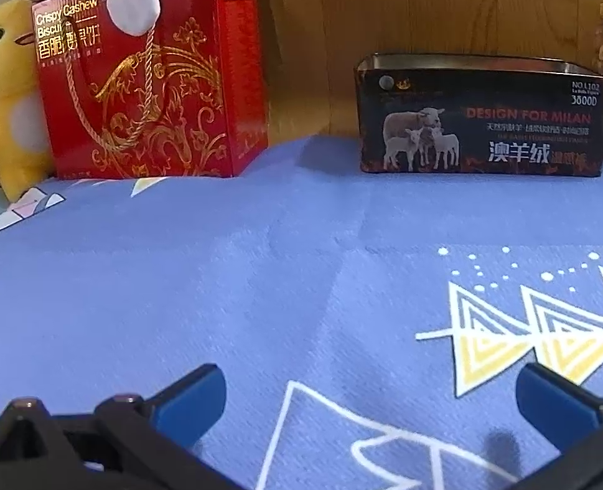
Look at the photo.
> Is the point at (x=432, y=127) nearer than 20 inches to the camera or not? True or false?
True
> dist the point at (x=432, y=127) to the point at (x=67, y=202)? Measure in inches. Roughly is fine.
Approximately 12 inches
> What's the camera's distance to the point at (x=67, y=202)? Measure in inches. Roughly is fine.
Approximately 15 inches
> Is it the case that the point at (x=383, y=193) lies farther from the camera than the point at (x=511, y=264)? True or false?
True
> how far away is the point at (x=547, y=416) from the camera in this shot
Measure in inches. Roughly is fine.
Approximately 4 inches
